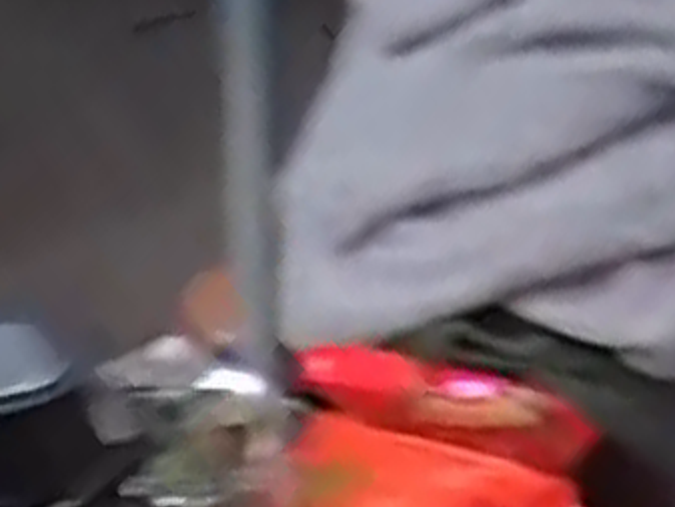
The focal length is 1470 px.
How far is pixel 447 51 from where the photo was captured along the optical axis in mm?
1061

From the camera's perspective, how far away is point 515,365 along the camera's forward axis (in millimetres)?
960

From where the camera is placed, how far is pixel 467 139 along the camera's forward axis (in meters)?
1.054

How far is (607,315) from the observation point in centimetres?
95.3

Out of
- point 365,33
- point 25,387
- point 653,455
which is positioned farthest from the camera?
point 365,33

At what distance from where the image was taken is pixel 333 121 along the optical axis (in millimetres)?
1133

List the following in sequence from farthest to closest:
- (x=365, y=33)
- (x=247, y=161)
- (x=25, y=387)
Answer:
(x=365, y=33) > (x=247, y=161) > (x=25, y=387)

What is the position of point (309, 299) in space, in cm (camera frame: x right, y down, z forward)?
(-1.9, 3.2, 103.8)

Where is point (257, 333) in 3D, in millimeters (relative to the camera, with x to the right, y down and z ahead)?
(-36, 37, 692)

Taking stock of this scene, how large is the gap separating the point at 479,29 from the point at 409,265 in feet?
0.585

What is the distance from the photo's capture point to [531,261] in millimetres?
948

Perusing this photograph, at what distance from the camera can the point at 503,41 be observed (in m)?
1.026

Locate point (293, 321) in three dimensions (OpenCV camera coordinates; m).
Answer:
(-0.030, 0.048, 1.043)

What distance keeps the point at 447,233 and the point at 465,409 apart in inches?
4.67

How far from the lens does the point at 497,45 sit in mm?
1028

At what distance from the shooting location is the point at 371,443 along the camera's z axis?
2.996 ft

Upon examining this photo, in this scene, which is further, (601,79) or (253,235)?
(601,79)

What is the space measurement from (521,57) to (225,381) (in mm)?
413

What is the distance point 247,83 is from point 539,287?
1.260 ft

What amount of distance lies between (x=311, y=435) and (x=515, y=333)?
0.487 ft

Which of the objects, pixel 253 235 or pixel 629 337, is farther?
pixel 629 337

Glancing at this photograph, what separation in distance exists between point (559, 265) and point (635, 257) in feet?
0.164

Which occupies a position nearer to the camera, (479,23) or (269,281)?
(269,281)
